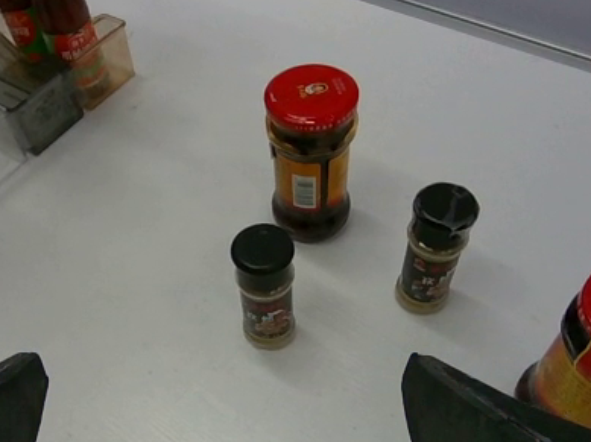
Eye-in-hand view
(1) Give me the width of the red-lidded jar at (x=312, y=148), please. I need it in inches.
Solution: To grasp the red-lidded jar at (x=312, y=148), the gripper must open about 2.2 inches.
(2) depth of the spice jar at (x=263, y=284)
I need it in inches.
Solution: Along the camera's viewing axis, the spice jar at (x=263, y=284) is 15.0 inches out.
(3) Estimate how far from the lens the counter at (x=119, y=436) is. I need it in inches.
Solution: The counter appears at a camera distance of 16.8 inches.
